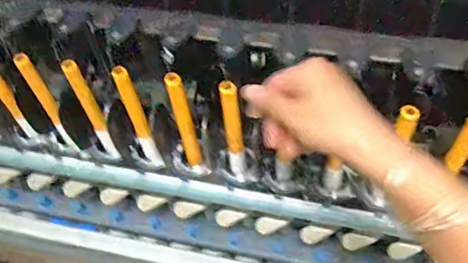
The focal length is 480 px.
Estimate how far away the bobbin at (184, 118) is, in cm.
66.0
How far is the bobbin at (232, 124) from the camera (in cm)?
65.2
